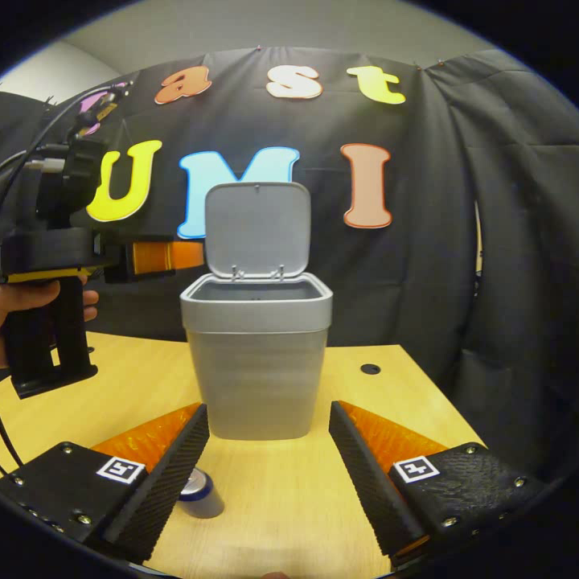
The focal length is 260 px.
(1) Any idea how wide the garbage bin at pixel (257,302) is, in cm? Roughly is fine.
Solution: ~19 cm
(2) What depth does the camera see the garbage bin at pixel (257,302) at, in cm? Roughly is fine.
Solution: ~30 cm
